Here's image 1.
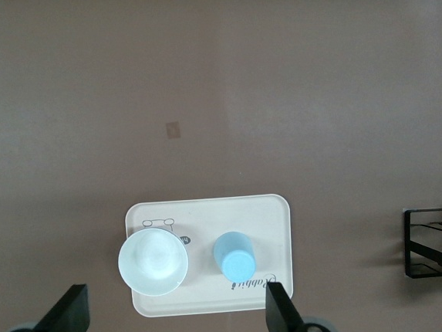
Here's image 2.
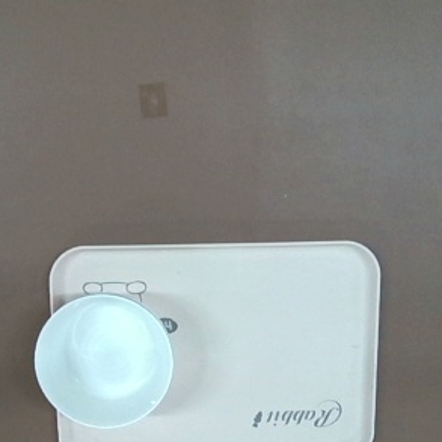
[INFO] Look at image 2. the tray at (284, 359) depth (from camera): 0.561 meters
